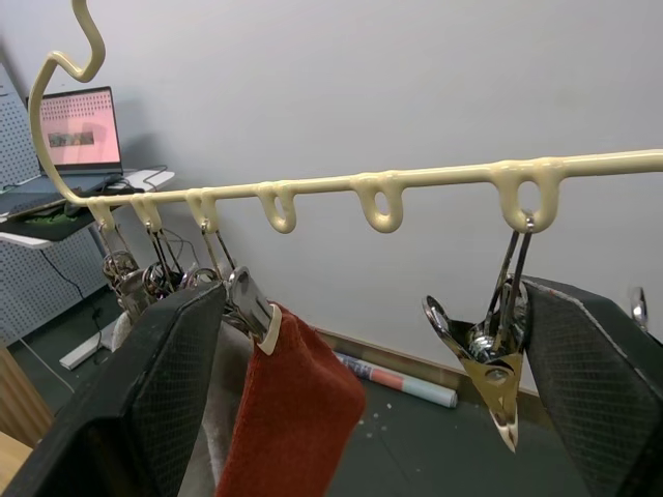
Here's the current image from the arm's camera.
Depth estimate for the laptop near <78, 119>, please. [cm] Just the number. 111.8
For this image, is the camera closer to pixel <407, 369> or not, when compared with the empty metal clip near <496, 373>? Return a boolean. false
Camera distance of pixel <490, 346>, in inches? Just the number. 4.1
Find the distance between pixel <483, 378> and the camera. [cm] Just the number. 10.7
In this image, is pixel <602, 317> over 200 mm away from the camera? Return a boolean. false
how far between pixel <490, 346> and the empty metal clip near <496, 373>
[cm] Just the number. 0.7
